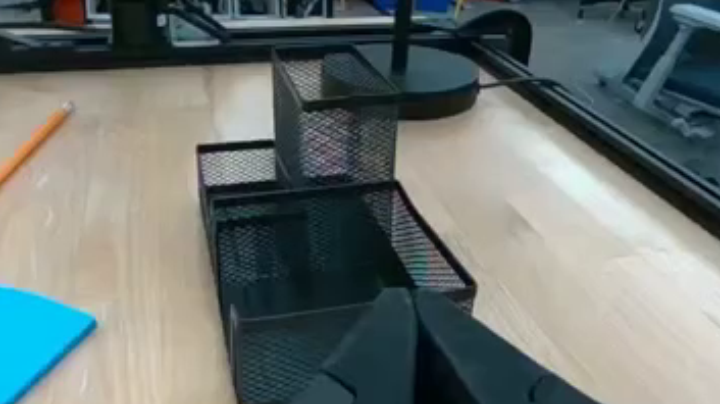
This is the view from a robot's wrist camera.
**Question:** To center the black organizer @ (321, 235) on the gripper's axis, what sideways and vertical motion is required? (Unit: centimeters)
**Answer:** The gripper should go 2.3cm to the left and 9.0cm down.

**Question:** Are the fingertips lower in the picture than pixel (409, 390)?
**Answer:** No.

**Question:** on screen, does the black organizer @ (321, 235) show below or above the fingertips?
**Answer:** The black organizer @ (321, 235) appears above the fingertips in the picture.

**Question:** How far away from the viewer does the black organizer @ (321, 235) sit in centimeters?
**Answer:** Somewhere near 36.5cm.

